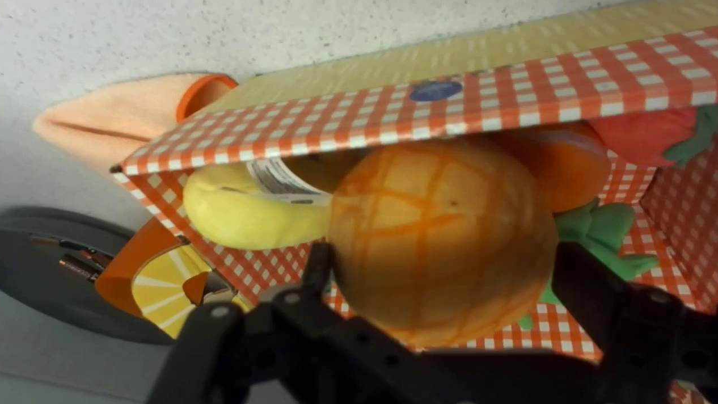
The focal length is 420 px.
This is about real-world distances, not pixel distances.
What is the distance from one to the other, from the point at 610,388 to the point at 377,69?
0.155 meters

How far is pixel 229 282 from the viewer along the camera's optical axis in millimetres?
224

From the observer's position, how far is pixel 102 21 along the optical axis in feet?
0.771

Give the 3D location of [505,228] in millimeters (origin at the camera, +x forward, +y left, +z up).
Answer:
(137, -48, -9)

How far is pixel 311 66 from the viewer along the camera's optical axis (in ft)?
0.760

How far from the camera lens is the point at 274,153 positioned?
14.1cm

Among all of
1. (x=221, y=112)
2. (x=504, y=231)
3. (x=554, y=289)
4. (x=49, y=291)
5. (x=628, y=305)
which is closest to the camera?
(x=628, y=305)

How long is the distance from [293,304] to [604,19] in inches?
6.66

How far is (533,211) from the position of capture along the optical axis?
0.477ft

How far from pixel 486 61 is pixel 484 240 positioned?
0.239 feet

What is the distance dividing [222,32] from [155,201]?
105mm

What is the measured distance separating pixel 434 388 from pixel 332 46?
19.1 cm

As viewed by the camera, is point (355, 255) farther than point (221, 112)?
No

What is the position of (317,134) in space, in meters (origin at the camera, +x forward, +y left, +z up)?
(0.140, 0.014, 0.023)

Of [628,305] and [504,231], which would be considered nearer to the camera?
[628,305]

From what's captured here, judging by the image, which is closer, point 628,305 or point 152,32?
point 628,305

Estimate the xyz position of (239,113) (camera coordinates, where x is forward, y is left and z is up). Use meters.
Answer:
(0.183, 0.052, 0.039)

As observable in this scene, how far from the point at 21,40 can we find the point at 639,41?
32.4 cm

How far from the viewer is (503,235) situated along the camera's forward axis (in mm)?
138

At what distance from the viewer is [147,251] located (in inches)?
13.12

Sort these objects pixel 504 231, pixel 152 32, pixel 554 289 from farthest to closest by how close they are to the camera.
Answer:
1. pixel 152 32
2. pixel 554 289
3. pixel 504 231

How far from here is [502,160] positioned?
150 millimetres

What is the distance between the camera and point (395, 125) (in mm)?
130
